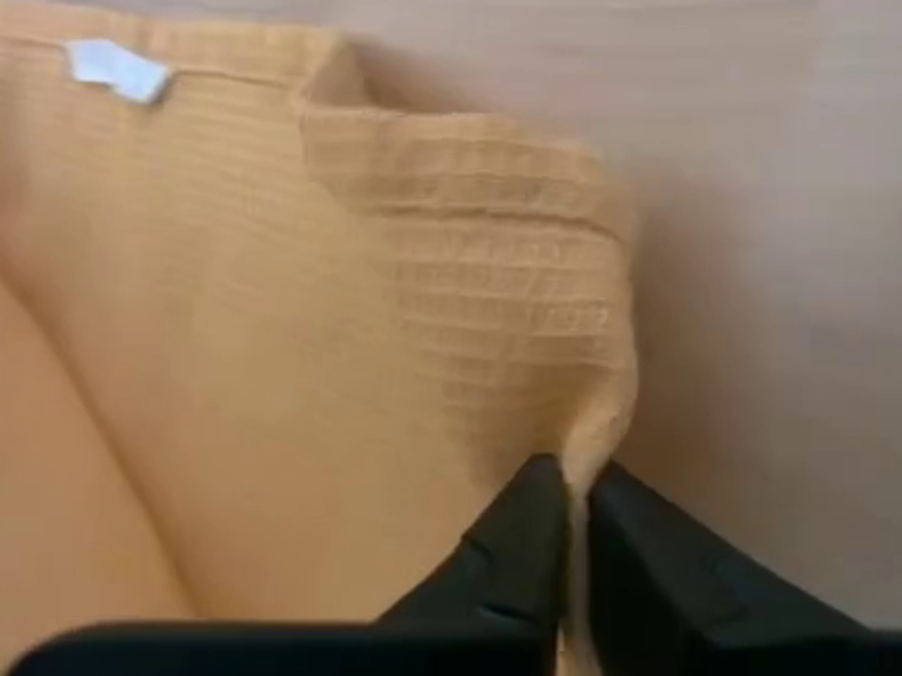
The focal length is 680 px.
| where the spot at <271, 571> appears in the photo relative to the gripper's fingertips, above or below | Below. |
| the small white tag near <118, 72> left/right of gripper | Left. |
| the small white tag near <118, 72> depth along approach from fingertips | 4 in. |
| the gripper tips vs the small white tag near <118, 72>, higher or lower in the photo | Lower. |
